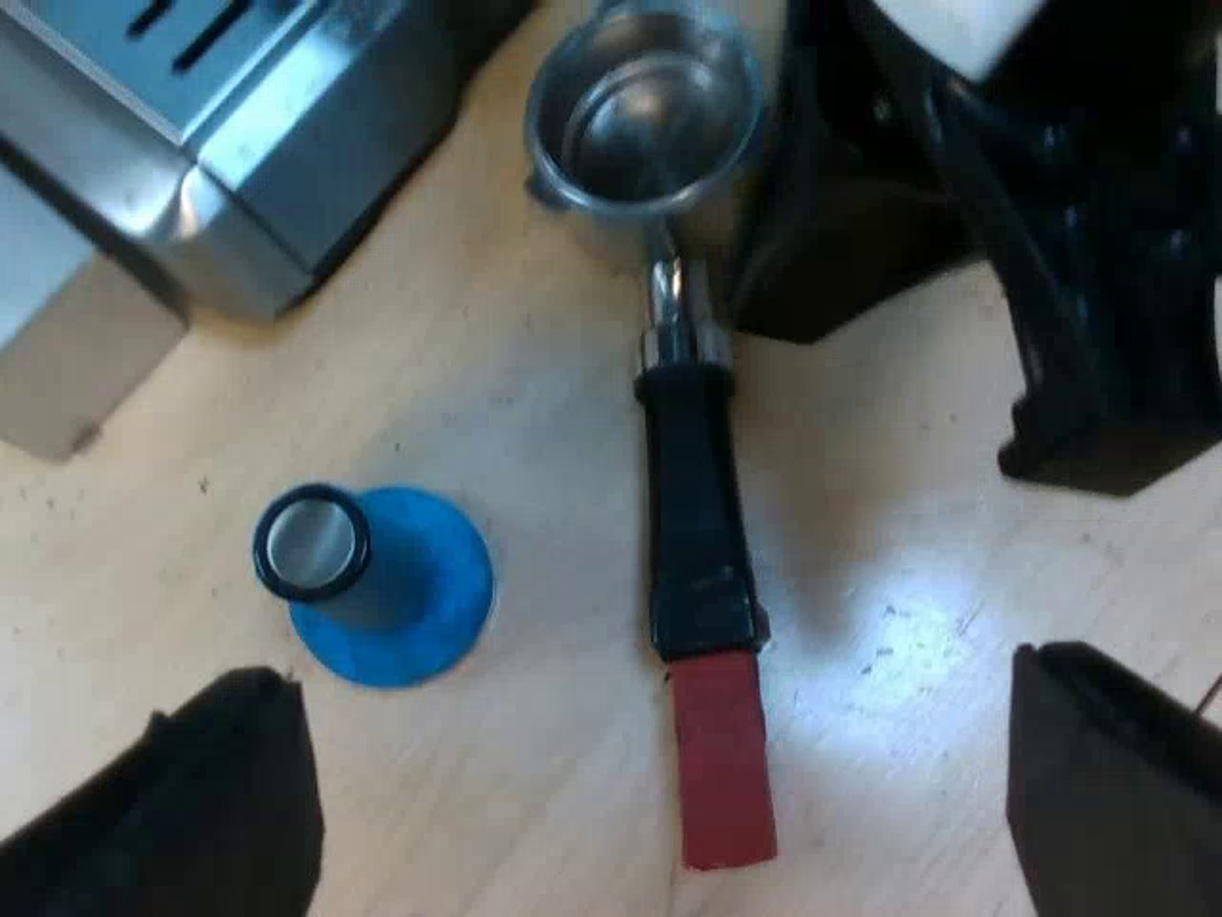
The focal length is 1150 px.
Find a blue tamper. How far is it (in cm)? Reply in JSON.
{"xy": [373, 583], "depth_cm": 23.8}
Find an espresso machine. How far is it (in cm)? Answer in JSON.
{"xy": [287, 134], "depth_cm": 27.2}
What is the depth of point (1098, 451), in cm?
14.4
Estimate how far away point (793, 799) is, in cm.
28.0
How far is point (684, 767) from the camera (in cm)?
26.0
